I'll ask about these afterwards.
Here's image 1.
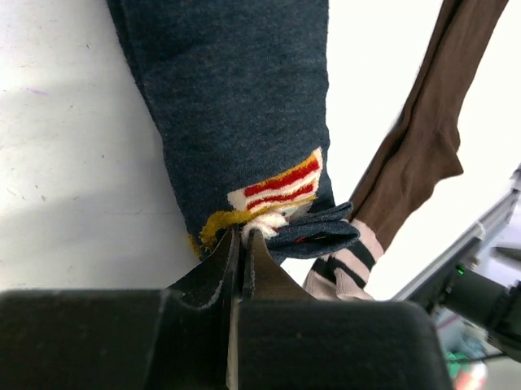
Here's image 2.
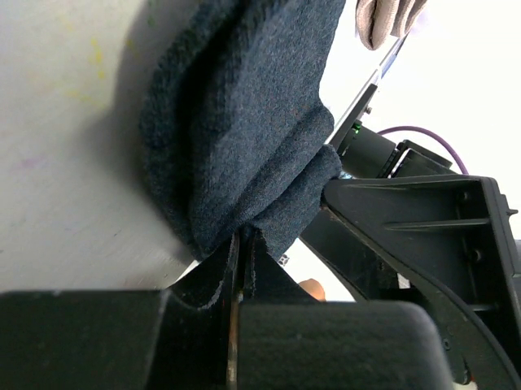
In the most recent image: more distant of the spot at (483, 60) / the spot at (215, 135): spot at (483, 60)
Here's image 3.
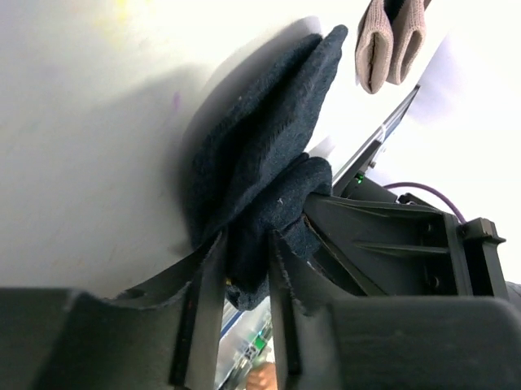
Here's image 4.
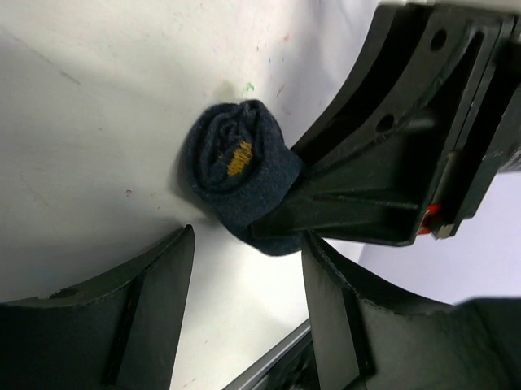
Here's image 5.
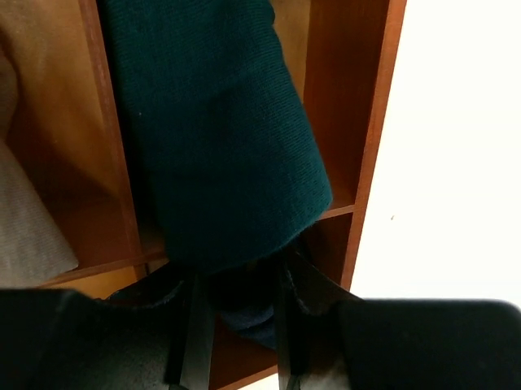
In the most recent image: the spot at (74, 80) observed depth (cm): 10.3
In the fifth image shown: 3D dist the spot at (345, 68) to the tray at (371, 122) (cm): 2.2
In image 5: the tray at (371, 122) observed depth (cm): 10.5
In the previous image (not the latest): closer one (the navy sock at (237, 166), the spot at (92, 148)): spot at (92, 148)
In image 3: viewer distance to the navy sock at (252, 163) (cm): 10.7
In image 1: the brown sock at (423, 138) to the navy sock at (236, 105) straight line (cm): 17.8
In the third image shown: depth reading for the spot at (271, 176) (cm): 12.5
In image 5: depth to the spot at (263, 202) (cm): 8.9
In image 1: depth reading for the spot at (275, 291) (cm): 7.8
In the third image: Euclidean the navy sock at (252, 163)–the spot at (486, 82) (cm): 56.3
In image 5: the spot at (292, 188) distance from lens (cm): 9.0
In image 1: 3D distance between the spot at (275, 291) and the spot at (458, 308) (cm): 44.4
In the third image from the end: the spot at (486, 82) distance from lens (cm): 50.1
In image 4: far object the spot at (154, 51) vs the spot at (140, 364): spot at (154, 51)
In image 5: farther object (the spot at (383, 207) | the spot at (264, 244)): spot at (383, 207)
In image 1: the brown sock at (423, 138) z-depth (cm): 23.5
